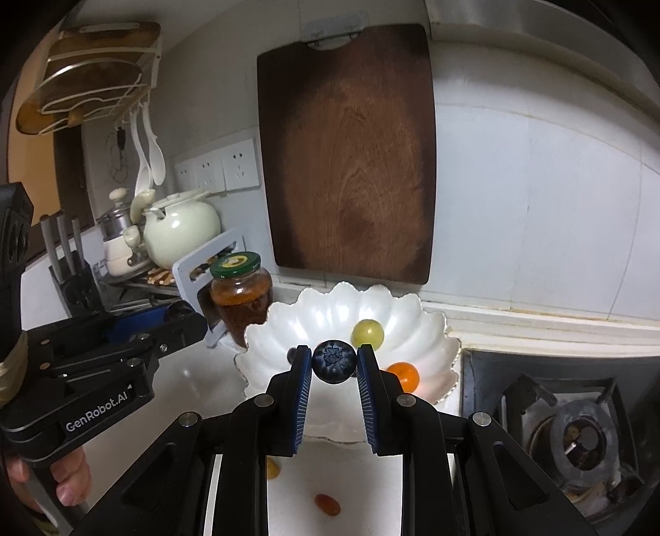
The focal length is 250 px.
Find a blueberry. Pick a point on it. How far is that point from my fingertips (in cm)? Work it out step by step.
Where the fingertips would meet: at (335, 353), depth ≈ 12.9 cm
Blueberry: at (333, 362), depth ≈ 11.3 cm
Ahead = object depth - fingertip depth = 11.3 - 12.9 = -1.6 cm
Right of the fingertips ≈ -0.1 cm
Down from the fingertips ≈ -0.1 cm
Straight-line distance = sqrt(ahead^2 + right^2 + down^2) = sqrt((-1.6)^2 + (-0.1)^2 + (-0.1)^2) = 1.6 cm
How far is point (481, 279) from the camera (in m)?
0.36
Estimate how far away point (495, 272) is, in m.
0.34
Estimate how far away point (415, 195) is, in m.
0.31
